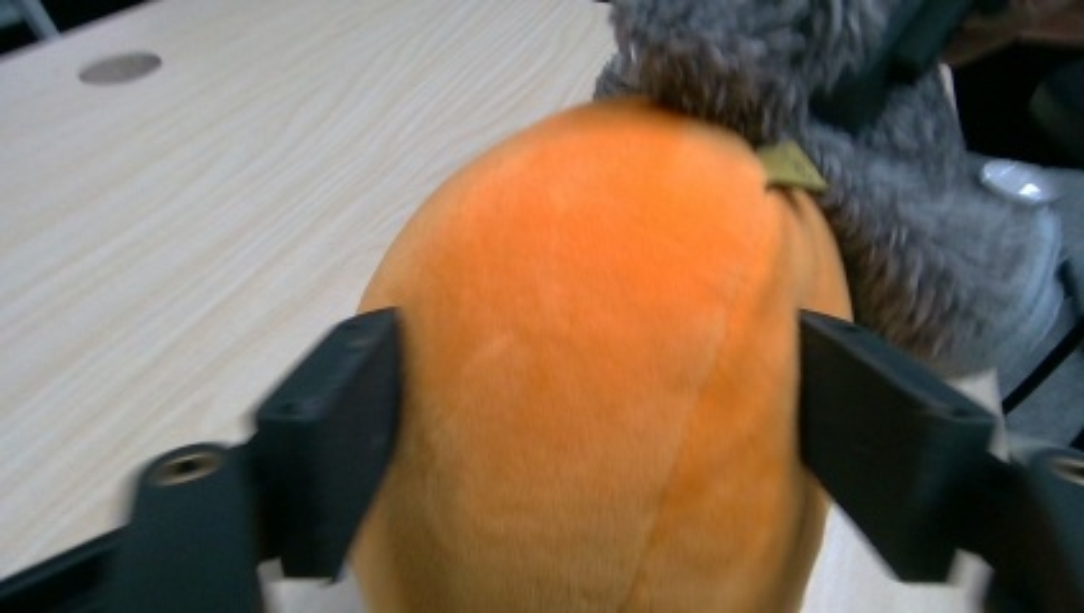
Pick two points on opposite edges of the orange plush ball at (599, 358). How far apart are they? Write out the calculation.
Real size ≈ 6.0 cm
Edge pixels: (406, 353), (797, 365)
Apparent size = sqrt((797 - 406)^2 + (365 - 353)^2) = 391 px
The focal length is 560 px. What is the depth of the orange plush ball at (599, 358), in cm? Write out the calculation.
Depth = focal length * real size / apparent size = 560 * 6.0 / 391 = 8.6 cm
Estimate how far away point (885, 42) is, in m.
0.102
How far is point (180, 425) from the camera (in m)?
0.191
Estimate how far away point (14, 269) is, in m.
0.242
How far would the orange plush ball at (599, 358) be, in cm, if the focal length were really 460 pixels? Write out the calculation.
Depth = focal length * real size / apparent size = 460 * 6.0 / 391 = 7.1 cm
